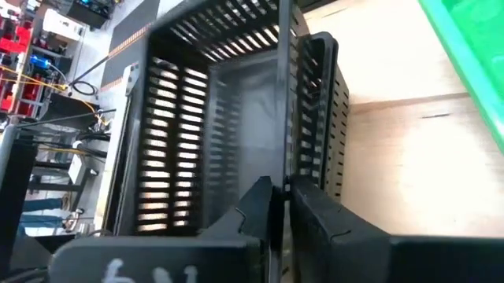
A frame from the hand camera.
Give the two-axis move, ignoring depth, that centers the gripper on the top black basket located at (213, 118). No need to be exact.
left by 44 millimeters / up by 4 millimeters
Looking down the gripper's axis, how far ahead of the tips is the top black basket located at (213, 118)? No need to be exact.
97 millimeters
